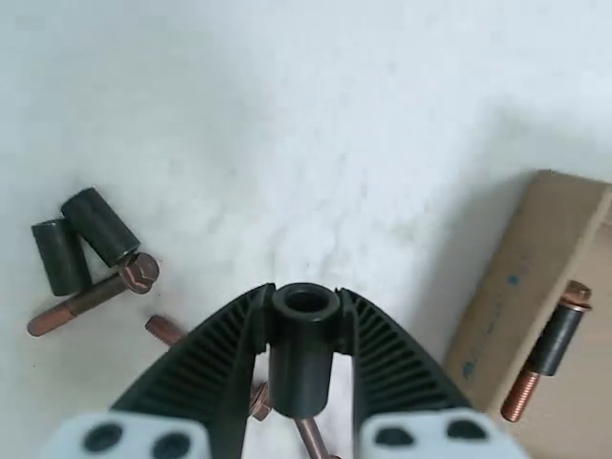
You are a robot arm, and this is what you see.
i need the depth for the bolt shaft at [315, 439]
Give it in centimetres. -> 21.6 centimetres
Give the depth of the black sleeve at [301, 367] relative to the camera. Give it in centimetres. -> 12.2 centimetres
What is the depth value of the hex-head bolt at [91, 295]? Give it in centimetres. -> 20.0 centimetres
